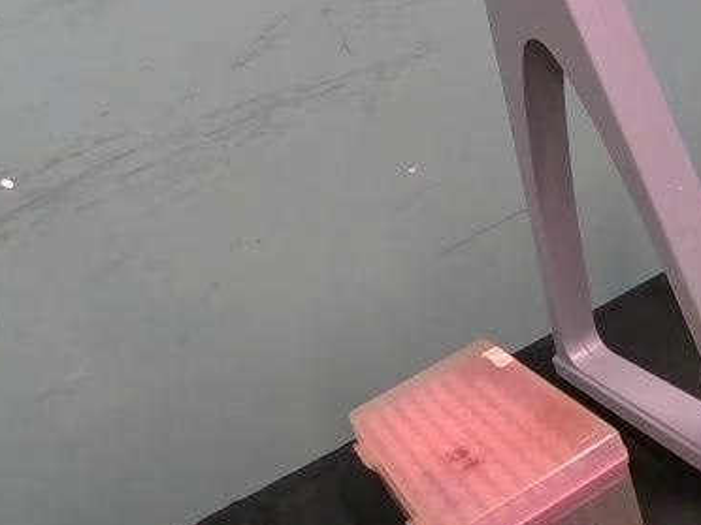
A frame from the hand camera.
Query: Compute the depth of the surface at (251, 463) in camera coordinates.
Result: around 29.2 inches
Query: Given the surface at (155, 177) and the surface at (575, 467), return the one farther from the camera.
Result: the surface at (155, 177)
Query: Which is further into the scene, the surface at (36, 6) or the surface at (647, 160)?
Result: the surface at (36, 6)
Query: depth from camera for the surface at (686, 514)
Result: around 11.0 inches
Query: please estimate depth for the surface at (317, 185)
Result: around 27.2 inches
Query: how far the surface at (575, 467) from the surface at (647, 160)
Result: around 4.3 inches
